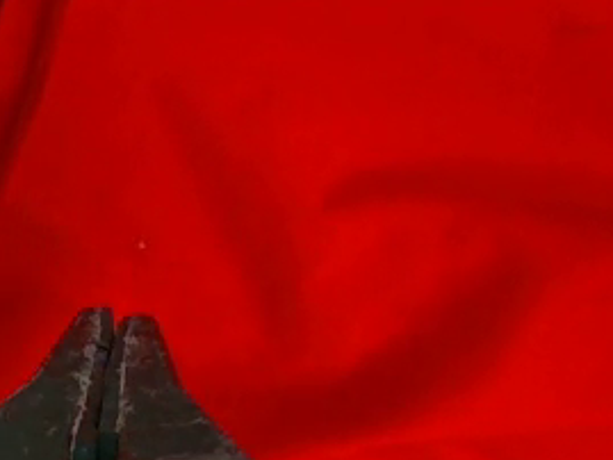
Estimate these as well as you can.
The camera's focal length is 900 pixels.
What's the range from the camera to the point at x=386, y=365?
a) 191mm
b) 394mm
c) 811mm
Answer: a) 191mm
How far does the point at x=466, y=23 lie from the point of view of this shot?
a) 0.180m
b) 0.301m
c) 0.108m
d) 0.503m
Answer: a) 0.180m
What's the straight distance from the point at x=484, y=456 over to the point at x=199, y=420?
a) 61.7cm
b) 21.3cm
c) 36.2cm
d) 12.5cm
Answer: d) 12.5cm
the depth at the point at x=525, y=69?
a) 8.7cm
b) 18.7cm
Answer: b) 18.7cm
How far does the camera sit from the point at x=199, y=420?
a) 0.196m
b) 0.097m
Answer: b) 0.097m
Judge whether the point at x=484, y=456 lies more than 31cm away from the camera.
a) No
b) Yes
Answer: a) No
